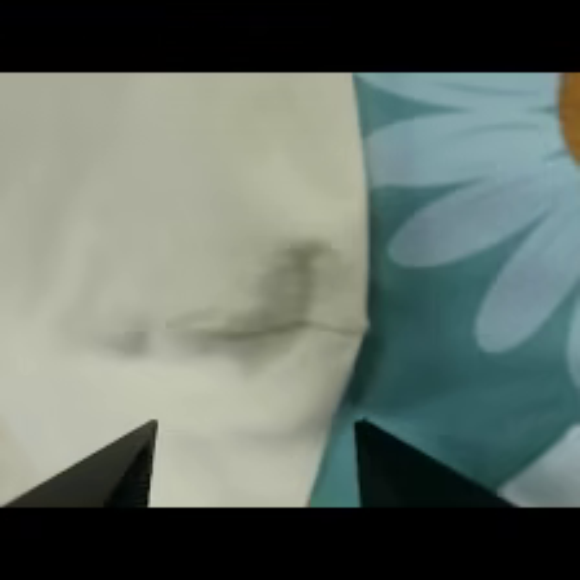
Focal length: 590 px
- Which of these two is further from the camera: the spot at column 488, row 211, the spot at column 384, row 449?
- the spot at column 384, row 449
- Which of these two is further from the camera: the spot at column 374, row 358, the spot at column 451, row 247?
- the spot at column 374, row 358
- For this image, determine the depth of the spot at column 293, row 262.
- 15.4 cm
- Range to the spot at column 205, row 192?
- 15.9 cm
